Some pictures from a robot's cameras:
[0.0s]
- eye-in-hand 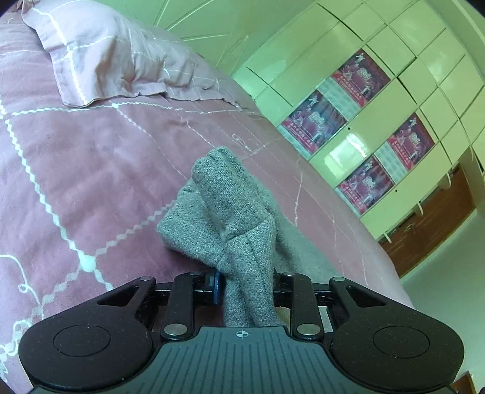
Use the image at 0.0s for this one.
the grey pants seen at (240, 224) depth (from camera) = 0.11 meters
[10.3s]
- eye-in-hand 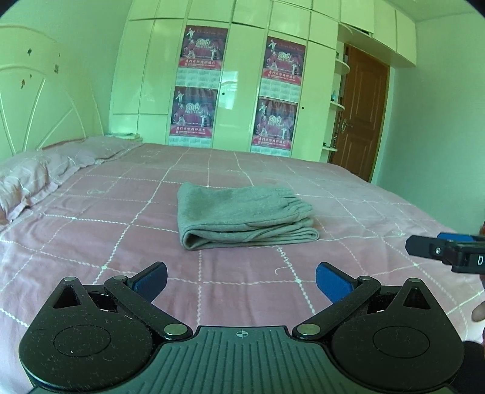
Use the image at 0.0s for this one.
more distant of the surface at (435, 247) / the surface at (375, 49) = the surface at (435, 247)
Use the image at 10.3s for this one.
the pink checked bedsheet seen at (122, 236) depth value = 0.38 meters
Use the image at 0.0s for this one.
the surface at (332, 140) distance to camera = 1.79 meters
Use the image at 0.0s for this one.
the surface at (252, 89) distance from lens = 1.75 meters
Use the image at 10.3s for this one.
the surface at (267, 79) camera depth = 1.82 meters
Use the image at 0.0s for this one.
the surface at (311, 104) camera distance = 1.71 meters
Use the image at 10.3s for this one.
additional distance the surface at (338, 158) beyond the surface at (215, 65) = 0.99 meters
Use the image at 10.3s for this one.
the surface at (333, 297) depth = 0.12 meters
